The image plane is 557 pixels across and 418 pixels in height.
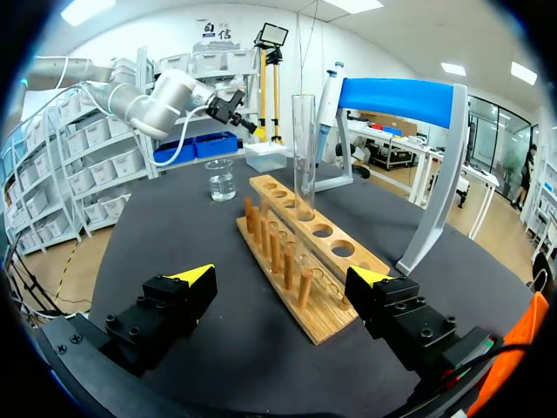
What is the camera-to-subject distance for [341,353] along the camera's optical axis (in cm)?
13.0

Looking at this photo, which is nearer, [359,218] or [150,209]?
[359,218]

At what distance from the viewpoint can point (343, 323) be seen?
15.0 cm

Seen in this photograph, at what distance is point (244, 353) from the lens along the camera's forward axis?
0.444 feet

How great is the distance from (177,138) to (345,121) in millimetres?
2136

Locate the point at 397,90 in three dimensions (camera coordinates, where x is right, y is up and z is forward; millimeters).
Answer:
(178, 175, 202)

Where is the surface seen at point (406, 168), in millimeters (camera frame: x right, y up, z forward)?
(2497, 701, 3049)

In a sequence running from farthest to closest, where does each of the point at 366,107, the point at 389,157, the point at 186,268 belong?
1. the point at 389,157
2. the point at 366,107
3. the point at 186,268

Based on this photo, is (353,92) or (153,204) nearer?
(353,92)

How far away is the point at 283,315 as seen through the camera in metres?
0.18

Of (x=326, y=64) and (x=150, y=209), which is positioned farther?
(x=326, y=64)

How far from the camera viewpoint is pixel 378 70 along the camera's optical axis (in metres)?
2.67

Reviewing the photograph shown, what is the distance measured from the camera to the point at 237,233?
0.31 m

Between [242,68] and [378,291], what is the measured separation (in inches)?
76.74

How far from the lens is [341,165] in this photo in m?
2.34

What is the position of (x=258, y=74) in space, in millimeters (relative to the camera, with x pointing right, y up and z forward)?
(-226, 1254, 1462)

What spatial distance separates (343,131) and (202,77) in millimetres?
1619

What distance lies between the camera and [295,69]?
82.07 inches

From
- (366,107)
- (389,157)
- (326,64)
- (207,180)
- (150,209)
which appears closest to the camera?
(366,107)

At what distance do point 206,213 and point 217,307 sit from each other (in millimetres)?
221

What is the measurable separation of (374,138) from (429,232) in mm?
1880

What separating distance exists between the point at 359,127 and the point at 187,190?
2.07 m

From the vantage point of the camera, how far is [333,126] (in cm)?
220.8
